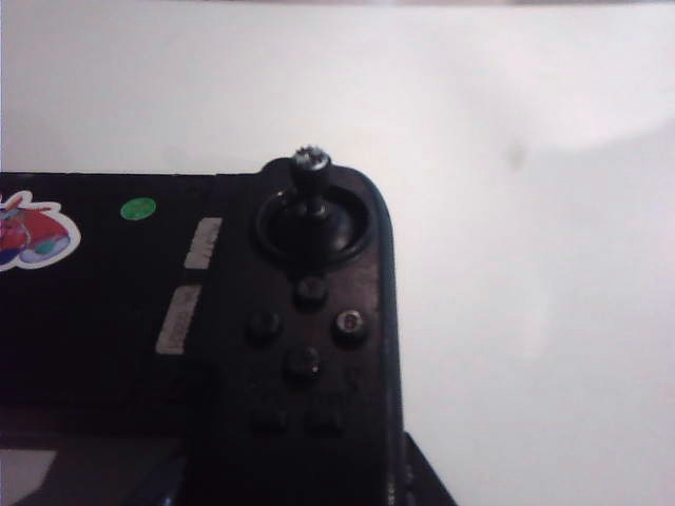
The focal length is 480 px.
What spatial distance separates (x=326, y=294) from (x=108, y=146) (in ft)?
0.457

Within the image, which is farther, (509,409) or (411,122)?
(411,122)

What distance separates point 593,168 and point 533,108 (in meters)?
0.038

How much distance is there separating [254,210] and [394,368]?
0.049m

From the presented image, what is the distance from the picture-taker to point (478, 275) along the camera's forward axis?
0.155 meters

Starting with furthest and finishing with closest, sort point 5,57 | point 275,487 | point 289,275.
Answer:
point 5,57 → point 289,275 → point 275,487

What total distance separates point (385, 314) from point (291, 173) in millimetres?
35

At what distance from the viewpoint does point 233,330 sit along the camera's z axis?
0.092 metres

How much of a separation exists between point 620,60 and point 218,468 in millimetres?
240

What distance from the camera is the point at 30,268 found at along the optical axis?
12.0 cm

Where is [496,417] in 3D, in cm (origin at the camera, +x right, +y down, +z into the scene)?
(4.1, 4.5, 12.9)

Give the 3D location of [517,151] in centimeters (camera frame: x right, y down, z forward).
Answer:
(6.7, -3.9, 18.7)

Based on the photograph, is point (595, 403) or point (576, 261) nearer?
point (595, 403)

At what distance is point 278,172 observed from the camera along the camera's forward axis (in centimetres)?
12.2

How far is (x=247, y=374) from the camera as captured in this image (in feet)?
0.286

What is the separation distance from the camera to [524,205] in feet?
0.562

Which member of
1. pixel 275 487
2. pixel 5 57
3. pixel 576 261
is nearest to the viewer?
pixel 275 487

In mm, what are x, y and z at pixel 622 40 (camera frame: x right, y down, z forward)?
(134, -102, 231)

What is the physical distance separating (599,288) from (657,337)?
0.068 ft

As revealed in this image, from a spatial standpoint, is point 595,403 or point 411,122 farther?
point 411,122

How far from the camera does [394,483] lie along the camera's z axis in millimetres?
73

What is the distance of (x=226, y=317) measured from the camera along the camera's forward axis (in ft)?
0.308

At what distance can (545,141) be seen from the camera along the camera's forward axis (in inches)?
7.49
